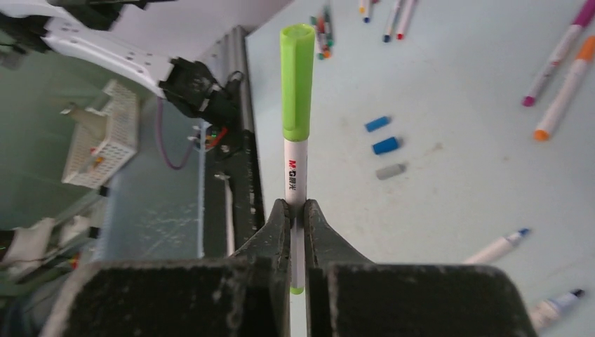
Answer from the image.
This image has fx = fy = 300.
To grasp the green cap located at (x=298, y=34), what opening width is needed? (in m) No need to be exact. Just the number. 0.01
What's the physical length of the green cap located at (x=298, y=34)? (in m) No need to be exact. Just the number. 0.04
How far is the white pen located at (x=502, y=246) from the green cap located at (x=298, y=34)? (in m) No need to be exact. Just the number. 0.29
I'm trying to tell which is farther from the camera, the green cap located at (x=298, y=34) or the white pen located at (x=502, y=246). white pen
